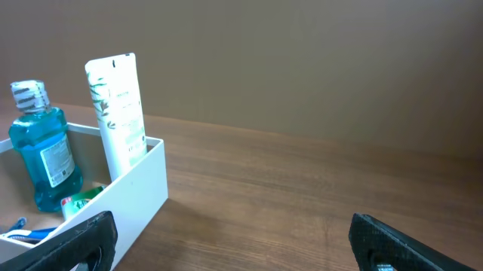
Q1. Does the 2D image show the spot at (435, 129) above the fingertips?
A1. Yes.

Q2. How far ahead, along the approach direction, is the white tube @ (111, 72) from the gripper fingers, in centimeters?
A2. Only counting the approach direction, the white tube @ (111, 72) is forward of the fingertip plane by 18.7 cm.

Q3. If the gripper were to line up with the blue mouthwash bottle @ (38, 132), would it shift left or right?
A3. For alignment with the blue mouthwash bottle @ (38, 132), the direction of travel is left.

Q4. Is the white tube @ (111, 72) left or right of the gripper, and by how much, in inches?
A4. With respect to the gripper tips, the lateral displacement of the white tube @ (111, 72) is 5.3 in to the left.

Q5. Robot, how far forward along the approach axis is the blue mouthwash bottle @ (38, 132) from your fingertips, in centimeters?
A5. The gripper's remaining advance to be level with the blue mouthwash bottle @ (38, 132) is 19.1 cm.

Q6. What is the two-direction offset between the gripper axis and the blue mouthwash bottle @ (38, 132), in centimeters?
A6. In the gripper frame, pointing the fingers straight at the blue mouthwash bottle @ (38, 132) calls for a shift of 24.2 cm to the left and 4.6 cm down.

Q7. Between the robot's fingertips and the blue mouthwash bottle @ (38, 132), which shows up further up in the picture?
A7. The blue mouthwash bottle @ (38, 132) is further up in the picture.

